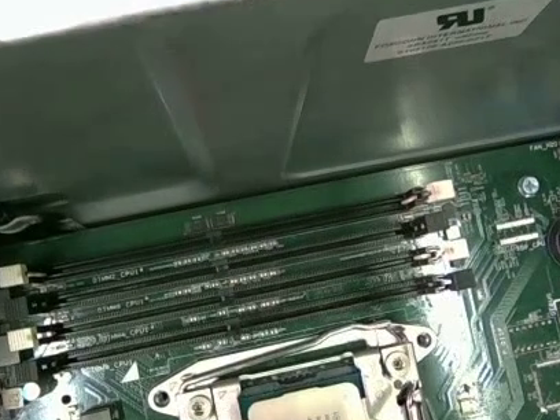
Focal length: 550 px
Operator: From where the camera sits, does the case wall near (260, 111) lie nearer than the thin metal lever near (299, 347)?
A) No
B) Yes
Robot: B)
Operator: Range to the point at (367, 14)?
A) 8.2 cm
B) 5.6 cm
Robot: A)
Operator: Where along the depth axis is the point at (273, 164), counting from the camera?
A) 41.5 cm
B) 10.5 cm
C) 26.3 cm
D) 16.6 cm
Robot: D)
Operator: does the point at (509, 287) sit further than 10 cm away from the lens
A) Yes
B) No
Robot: A)
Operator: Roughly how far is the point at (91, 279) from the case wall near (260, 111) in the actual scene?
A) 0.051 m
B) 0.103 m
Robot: B)
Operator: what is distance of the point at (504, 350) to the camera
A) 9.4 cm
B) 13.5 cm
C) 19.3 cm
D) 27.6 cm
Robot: C)
